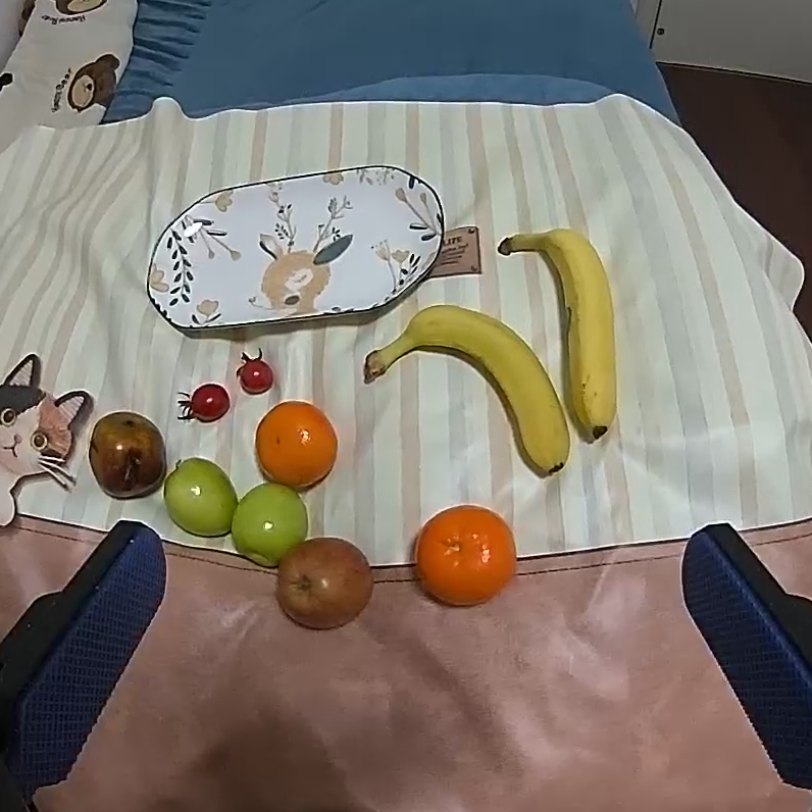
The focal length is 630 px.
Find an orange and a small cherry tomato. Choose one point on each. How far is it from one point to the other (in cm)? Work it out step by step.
Orange: at (463, 549), depth: about 39.9 cm
Small cherry tomato: at (208, 402), depth: about 46.3 cm
Difference across the image: about 21.0 cm
Depth difference = 46.3 - 39.9 = 6.4 cm
Distance = sqrt(difference across the image^2 + depth difference^2) = sqrt(21.0^2 + 6.4^2) = 22.0 cm
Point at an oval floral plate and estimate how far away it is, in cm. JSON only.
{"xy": [338, 241], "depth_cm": 54.8}
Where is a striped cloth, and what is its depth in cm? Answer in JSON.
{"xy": [734, 425], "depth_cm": 43.8}
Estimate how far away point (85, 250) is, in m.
0.532
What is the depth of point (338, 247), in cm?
54.5
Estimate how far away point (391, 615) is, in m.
0.389
